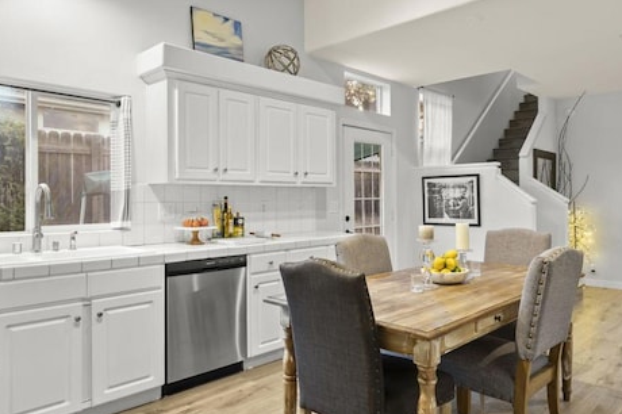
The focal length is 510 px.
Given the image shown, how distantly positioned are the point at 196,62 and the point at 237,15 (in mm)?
961

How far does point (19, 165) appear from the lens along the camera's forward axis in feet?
11.1

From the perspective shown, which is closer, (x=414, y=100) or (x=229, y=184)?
(x=229, y=184)

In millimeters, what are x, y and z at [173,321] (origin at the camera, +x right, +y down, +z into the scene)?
(-879, 734, 3316)

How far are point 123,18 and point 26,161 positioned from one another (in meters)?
1.23

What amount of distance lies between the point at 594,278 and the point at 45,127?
22.7 ft

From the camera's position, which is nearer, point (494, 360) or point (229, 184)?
point (494, 360)

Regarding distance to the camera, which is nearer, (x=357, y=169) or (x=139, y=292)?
(x=139, y=292)

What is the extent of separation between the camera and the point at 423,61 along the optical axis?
503 cm

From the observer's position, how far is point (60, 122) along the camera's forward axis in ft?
11.7

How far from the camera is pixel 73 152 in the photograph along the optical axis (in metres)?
3.64

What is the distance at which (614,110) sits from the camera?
6.76 meters

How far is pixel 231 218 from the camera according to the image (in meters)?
4.23

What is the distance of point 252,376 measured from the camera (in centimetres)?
368

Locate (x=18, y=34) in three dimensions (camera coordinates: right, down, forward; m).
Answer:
(-1.84, -1.09, 3.26)

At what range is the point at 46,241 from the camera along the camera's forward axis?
11.2 ft

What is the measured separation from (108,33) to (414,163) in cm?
382

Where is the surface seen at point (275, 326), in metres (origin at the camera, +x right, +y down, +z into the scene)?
(-0.27, 0.92, 3.95)

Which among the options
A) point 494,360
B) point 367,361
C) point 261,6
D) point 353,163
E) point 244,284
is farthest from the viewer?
point 353,163

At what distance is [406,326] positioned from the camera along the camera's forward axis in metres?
1.92

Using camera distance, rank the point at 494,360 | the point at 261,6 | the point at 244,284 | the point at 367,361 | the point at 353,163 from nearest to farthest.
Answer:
the point at 367,361 → the point at 494,360 → the point at 244,284 → the point at 261,6 → the point at 353,163

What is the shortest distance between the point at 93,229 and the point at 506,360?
2848 mm

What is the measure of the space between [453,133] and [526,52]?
8.52 ft
